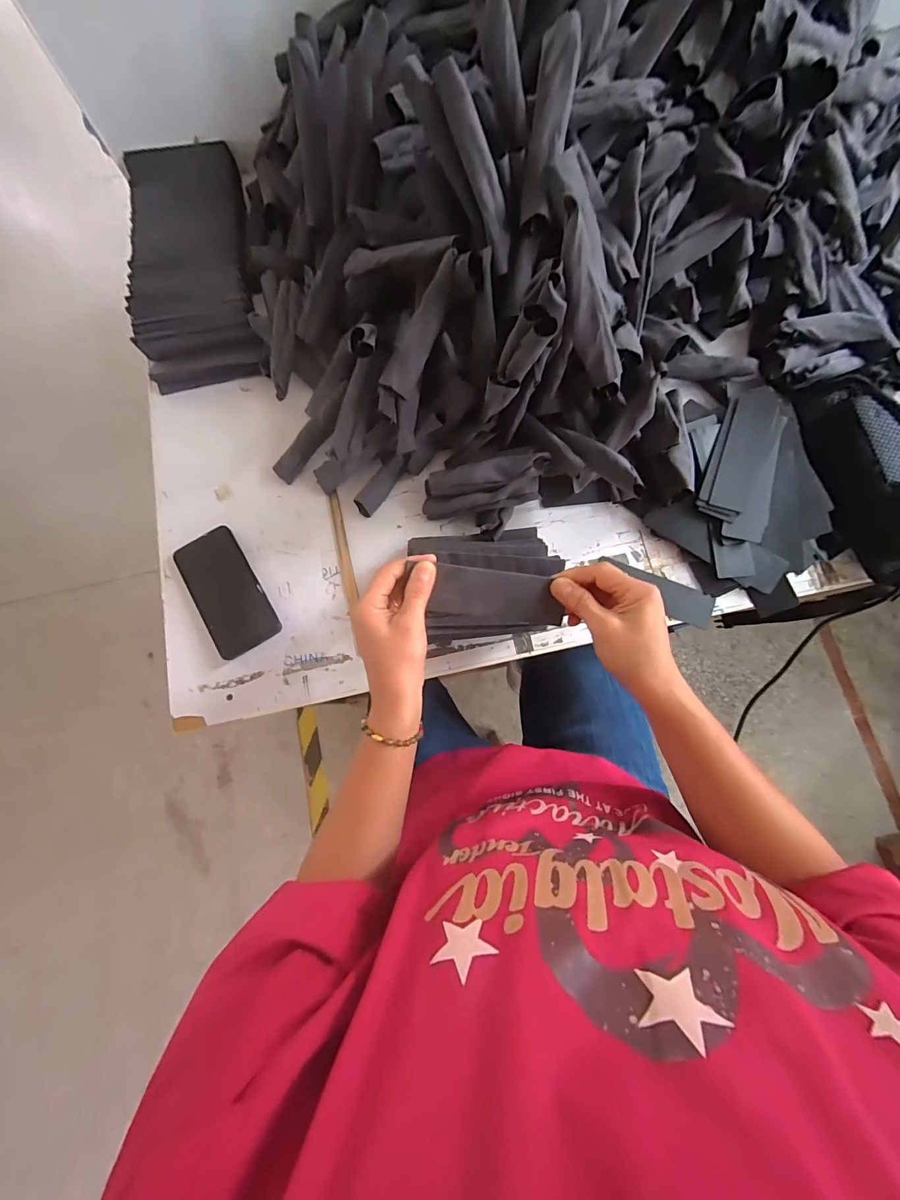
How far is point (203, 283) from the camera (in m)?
0.593
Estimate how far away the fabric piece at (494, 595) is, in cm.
39.8
